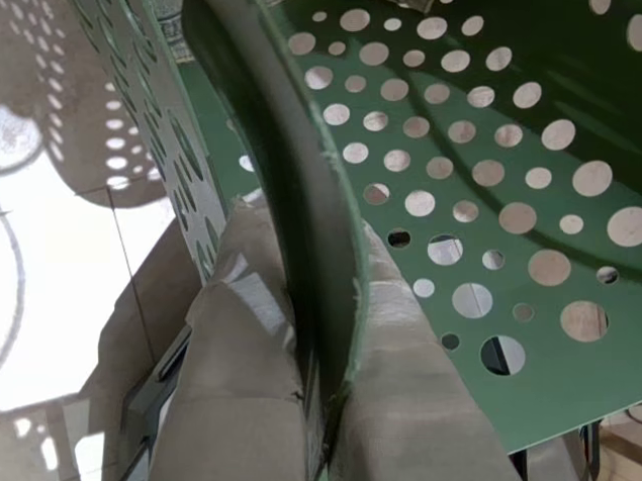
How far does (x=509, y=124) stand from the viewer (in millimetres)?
324

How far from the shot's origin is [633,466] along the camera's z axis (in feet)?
3.314

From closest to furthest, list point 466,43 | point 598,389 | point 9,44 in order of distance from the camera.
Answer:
point 598,389 → point 466,43 → point 9,44

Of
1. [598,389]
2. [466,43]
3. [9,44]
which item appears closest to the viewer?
[598,389]

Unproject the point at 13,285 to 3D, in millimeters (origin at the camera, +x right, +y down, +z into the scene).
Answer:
(-348, 51, 703)

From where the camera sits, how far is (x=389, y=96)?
0.349m

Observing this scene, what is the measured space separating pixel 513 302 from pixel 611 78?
0.348 feet

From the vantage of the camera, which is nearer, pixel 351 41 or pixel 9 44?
pixel 351 41

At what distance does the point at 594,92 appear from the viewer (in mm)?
304

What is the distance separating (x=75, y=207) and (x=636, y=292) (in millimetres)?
607

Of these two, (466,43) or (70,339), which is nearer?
(466,43)

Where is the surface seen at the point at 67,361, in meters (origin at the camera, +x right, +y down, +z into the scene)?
(-0.299, 0.141, 0.736)

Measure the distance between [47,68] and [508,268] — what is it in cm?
59.5

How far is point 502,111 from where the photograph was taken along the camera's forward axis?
0.328 meters

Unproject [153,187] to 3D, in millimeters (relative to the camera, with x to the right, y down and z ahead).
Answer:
(-199, -62, 754)

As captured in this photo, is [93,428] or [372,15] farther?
[93,428]

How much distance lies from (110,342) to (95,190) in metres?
0.180

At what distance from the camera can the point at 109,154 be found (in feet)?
2.402

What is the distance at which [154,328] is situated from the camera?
30.36 inches

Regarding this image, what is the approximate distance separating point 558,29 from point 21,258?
1.973 feet

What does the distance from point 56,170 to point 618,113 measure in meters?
0.592

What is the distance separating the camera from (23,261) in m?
0.704

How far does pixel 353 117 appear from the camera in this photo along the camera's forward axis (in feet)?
1.138
